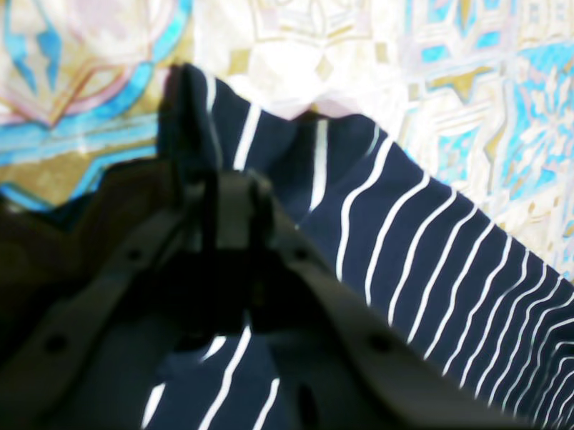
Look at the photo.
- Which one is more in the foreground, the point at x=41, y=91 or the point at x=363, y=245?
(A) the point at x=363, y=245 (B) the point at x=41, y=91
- (B)
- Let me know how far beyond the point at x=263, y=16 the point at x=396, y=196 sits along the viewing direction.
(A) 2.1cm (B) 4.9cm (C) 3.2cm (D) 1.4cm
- (B)
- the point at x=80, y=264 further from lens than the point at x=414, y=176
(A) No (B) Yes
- (A)
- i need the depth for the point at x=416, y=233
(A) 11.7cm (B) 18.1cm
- (B)
